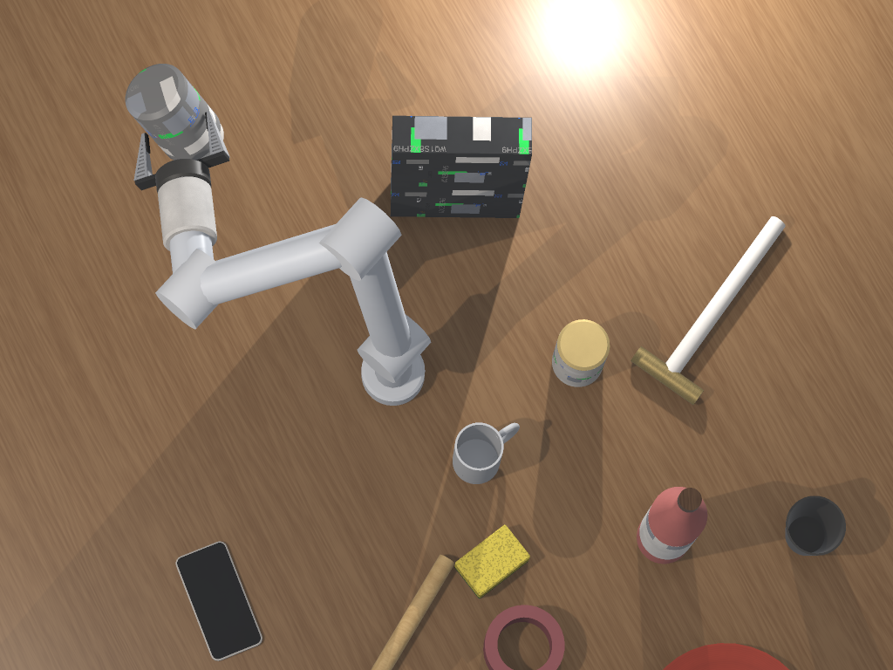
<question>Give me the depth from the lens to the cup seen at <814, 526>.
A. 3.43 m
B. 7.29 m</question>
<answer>A.</answer>
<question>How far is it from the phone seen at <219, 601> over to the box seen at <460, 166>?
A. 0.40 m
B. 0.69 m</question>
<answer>B.</answer>
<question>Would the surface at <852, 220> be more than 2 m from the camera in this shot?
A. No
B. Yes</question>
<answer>B.</answer>
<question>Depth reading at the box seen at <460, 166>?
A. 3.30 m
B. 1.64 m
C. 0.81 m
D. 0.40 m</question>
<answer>A.</answer>
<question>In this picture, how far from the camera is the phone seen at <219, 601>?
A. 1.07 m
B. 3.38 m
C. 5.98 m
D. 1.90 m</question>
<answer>B.</answer>
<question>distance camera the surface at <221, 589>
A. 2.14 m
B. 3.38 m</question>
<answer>B.</answer>
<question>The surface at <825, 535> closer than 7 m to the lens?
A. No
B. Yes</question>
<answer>B.</answer>
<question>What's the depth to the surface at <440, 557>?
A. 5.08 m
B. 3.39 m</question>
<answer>B.</answer>
